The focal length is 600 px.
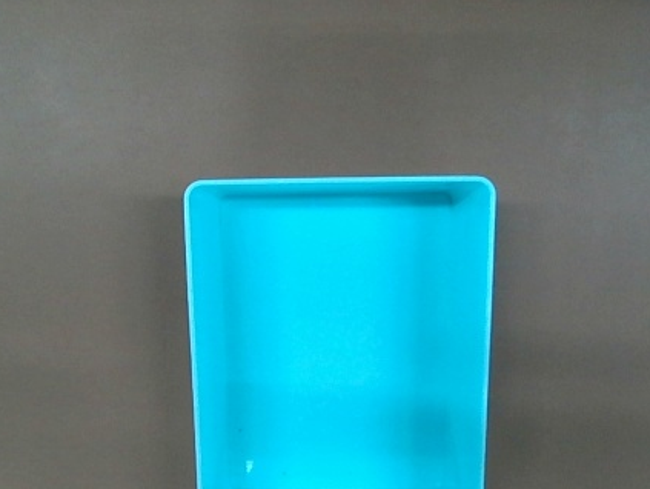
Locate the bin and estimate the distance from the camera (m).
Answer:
(340, 202), 0.562 m

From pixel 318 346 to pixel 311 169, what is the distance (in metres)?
0.168

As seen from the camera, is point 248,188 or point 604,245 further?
point 604,245

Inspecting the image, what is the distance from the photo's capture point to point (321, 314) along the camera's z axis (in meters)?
0.568

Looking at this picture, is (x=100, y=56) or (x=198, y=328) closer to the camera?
(x=198, y=328)

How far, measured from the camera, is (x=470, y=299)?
501 millimetres

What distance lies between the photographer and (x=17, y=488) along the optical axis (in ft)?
1.911

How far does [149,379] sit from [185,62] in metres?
0.304

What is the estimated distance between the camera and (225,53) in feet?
1.816

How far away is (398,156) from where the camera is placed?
0.561 metres

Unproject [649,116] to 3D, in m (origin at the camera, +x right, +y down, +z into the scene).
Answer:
(0.292, -0.115, 0.560)

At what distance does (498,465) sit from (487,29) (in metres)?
0.411

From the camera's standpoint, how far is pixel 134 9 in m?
0.550

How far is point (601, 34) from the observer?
55.5 centimetres

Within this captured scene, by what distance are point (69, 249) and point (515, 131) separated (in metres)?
0.434

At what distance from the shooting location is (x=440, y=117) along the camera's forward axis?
0.559 metres

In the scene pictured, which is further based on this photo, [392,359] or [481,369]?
[392,359]

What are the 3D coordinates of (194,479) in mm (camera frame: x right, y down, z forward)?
(-133, 240, 584)
